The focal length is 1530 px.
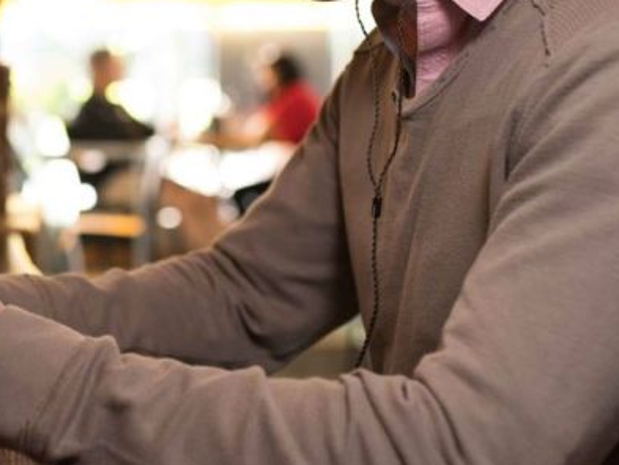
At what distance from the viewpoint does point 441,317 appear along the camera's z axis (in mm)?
1057

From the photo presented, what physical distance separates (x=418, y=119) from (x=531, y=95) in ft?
0.56

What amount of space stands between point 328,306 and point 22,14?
8524 mm

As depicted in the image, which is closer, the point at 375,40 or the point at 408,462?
the point at 408,462

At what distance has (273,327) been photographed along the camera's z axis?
1.32 metres

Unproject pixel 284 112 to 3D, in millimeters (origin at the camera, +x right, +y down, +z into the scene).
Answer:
(-126, -602, 7669)

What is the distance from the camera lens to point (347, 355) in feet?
13.5

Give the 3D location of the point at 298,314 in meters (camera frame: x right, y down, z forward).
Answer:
(-0.01, 0.07, 1.34)

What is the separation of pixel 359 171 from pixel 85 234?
4.90m

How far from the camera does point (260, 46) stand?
33.2ft

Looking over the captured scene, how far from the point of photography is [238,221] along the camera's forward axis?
1.37 m

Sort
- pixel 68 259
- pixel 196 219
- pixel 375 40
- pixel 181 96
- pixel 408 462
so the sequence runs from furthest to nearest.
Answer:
1. pixel 181 96
2. pixel 68 259
3. pixel 196 219
4. pixel 375 40
5. pixel 408 462

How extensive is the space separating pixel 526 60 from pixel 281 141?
21.3 ft

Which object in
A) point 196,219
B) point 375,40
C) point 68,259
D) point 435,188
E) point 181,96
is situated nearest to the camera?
point 435,188

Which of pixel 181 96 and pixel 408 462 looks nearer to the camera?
pixel 408 462

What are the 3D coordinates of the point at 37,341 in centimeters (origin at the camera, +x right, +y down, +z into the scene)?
(-15, 6, 84)

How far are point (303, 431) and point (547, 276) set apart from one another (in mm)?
155

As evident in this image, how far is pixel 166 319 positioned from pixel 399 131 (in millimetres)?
248

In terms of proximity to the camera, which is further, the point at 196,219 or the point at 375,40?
the point at 196,219

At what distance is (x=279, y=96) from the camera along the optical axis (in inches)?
319

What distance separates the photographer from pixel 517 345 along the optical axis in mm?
811

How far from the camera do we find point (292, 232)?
1350 mm

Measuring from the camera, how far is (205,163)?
916 centimetres
